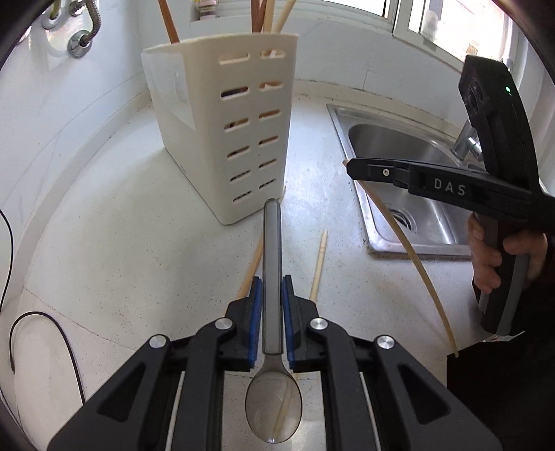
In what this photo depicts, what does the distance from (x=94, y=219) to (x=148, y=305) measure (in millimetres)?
158

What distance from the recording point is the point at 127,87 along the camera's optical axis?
13.23 inches

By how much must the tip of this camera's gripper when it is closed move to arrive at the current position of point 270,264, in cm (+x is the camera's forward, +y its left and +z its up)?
(1.1, 0.3, 1.4)

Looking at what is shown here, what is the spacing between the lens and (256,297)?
10.8cm

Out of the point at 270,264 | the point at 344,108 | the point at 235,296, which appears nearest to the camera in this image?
the point at 270,264

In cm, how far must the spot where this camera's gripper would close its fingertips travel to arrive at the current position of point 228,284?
6.2

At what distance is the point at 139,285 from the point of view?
16.9 centimetres

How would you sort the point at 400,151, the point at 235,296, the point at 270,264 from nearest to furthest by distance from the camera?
the point at 270,264
the point at 235,296
the point at 400,151

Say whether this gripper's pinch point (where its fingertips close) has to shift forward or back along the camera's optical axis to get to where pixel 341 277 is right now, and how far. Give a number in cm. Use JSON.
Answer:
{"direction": "forward", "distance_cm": 5.5}

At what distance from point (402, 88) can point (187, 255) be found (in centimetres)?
62.5

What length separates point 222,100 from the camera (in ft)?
0.355

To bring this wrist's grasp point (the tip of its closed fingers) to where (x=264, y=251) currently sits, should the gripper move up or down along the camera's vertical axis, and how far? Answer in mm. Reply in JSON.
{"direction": "up", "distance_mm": 22}

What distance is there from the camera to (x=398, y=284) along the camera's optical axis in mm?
182

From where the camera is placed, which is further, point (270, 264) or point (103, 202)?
point (103, 202)

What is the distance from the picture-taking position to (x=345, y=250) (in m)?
0.202

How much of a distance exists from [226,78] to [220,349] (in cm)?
13.7

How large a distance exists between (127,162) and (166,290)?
24.0 centimetres

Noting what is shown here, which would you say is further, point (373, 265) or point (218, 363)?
point (373, 265)

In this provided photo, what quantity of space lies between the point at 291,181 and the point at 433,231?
40.9cm

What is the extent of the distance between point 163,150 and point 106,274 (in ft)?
0.687

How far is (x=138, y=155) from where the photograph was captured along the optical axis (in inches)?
11.11

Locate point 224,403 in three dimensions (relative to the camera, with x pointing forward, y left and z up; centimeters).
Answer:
(12.0, 3.8, -12.9)

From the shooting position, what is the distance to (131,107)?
14.81 inches

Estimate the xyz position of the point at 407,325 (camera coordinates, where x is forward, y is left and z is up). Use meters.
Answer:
(0.159, -0.125, -0.087)

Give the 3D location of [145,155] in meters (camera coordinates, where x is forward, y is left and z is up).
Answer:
(0.281, 0.207, 0.125)

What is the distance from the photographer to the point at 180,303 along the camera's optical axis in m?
0.164
